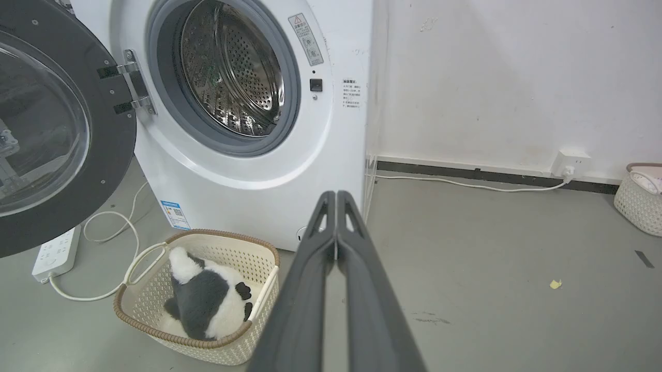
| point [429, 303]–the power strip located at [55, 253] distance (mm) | 1099 |
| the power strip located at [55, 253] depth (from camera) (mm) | 741 |
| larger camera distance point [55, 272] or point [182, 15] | point [55, 272] |
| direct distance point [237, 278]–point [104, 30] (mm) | 580 |
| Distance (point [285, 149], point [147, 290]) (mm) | 436 |
